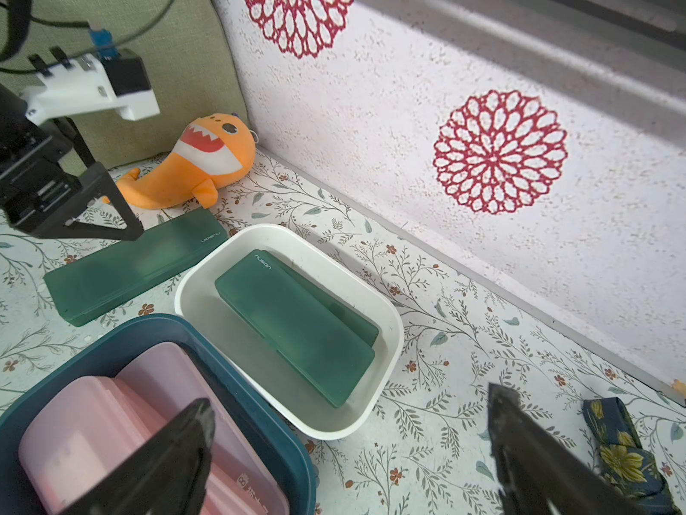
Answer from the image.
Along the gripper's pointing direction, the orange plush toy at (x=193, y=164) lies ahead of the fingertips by 37.7cm.
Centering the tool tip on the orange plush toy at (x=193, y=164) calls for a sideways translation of 24.1cm left.
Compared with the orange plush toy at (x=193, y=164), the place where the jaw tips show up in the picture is lower.
